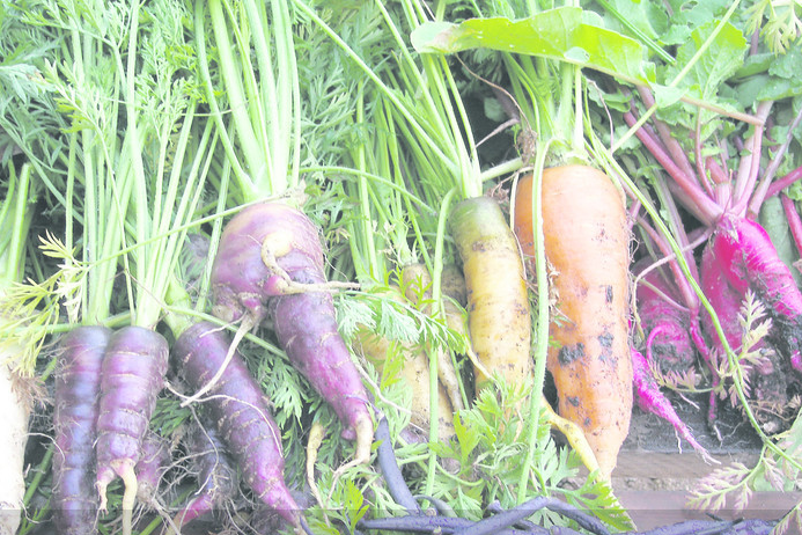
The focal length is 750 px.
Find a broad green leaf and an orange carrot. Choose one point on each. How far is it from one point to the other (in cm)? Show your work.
Broad green leaf: at (542, 42), depth ≈ 34.5 cm
Orange carrot: at (586, 299), depth ≈ 35.4 cm
Gap across the image ≈ 11.9 cm
Depth gap = 35.4 - 34.5 = 0.9 cm
Distance = √(gap across the image² + depth gap²) = √(11.9² + 0.9²) = 11.9 cm
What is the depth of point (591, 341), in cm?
35.1
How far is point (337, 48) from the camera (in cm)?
37.8
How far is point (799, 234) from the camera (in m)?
0.392
